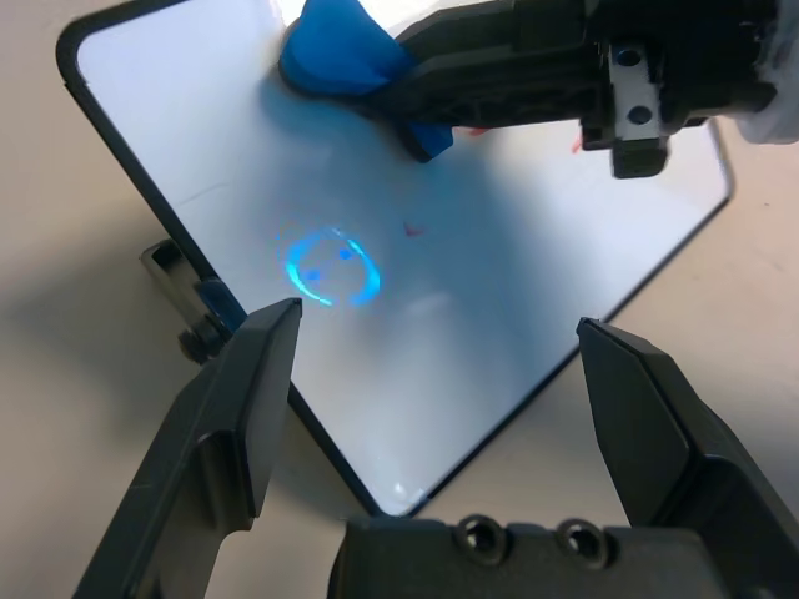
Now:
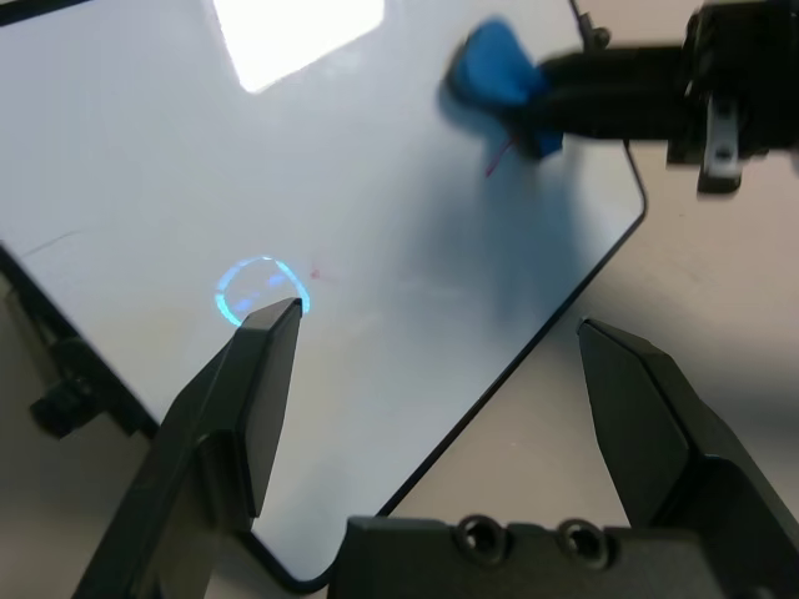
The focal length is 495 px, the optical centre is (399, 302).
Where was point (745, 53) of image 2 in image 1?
out of view
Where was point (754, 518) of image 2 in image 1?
on the gripper
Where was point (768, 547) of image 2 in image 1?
on the gripper
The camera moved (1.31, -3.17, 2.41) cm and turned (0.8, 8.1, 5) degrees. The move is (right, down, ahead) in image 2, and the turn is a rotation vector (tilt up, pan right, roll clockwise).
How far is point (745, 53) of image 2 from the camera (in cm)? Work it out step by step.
Match in image 1: out of view, so can't triangulate
Estimated depth ≈ 19.2 cm
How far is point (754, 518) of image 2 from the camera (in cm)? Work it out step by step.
Match in image 1: it moves with the camera, so can't triangulate
Estimated depth ≈ 7.1 cm
